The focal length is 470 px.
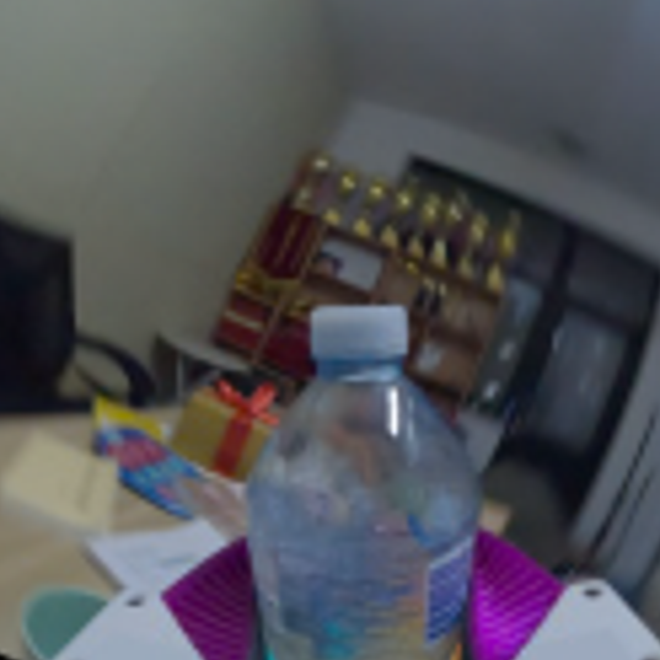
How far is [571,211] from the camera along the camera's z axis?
3.349m

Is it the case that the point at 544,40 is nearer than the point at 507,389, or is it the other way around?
the point at 544,40

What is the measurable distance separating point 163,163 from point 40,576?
2244 mm

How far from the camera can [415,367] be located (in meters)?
3.276

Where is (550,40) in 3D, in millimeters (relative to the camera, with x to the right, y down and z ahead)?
(1214, -1678, 2077)

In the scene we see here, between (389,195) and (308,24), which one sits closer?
(308,24)

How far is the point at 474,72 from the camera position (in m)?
2.733

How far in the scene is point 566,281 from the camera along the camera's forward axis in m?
3.312

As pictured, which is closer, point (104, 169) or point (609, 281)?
point (104, 169)

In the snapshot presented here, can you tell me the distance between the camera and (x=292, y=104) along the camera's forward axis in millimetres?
3068

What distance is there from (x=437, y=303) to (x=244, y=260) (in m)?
1.452

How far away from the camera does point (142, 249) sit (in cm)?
234.0

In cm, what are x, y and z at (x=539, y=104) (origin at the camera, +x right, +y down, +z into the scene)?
(140.0, -156.5, 271.6)

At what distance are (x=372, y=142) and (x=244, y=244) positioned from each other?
143.9 centimetres

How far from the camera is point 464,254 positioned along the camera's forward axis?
10.888ft

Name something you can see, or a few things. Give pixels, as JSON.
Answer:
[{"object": "clear plastic water bottle", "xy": [362, 550]}, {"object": "white cap", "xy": [362, 340]}]

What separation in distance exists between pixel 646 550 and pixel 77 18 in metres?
4.930

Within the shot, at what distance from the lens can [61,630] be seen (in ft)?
0.601
